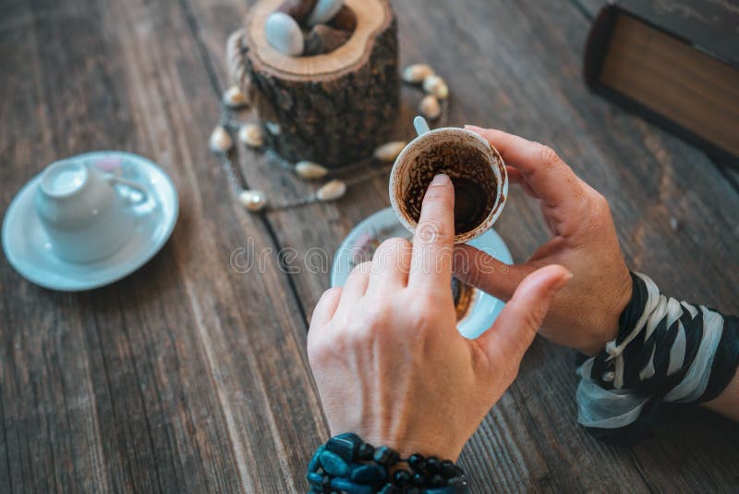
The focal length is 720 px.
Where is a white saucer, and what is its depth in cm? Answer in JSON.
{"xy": [393, 228], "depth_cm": 47.2}
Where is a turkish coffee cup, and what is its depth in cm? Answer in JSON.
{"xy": [462, 171], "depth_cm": 40.9}
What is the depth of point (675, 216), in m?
0.494
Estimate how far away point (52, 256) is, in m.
0.497
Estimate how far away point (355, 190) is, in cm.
53.1
